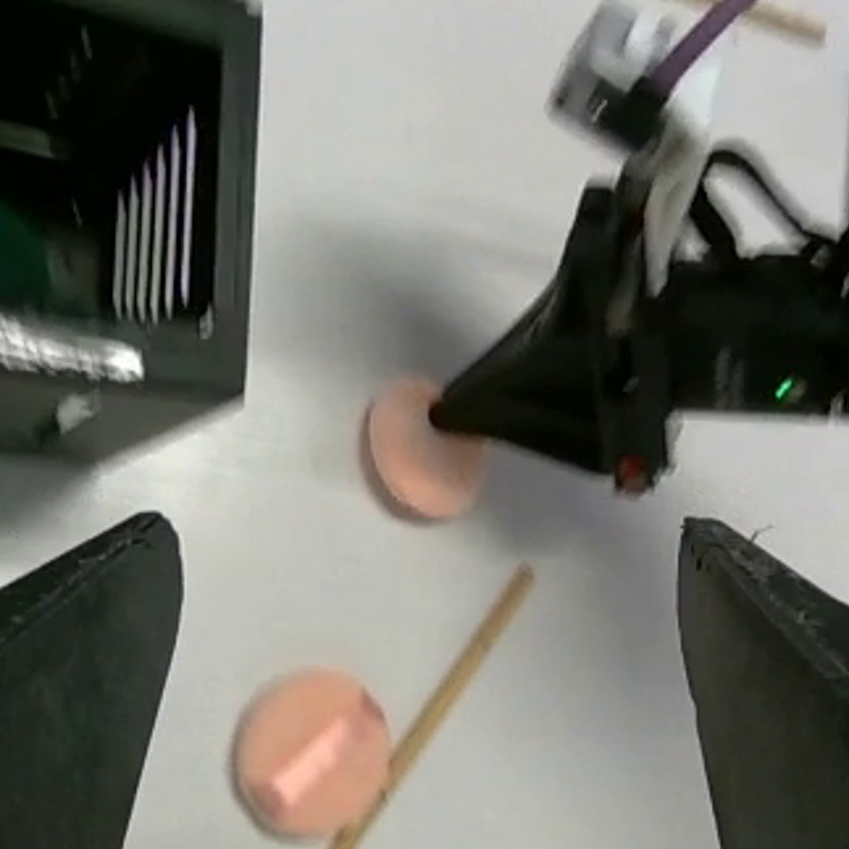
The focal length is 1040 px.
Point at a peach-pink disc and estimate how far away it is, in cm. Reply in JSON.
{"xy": [314, 747], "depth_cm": 37.1}
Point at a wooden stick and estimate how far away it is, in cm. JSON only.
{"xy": [437, 708], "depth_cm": 41.0}
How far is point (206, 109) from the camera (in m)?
0.268
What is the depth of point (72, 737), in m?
0.110
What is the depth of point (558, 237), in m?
0.492
